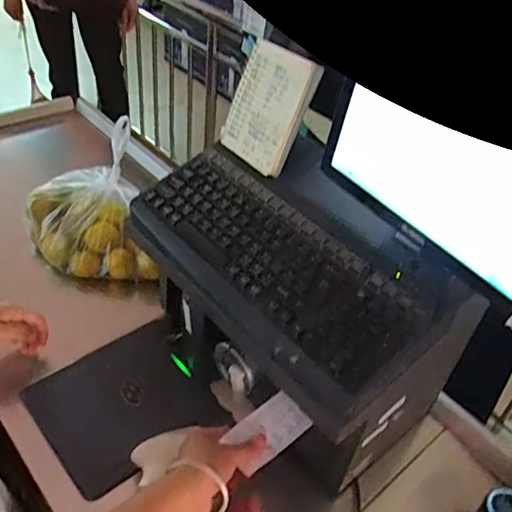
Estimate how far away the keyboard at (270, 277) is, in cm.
62.8
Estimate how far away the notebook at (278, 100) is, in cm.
68.5
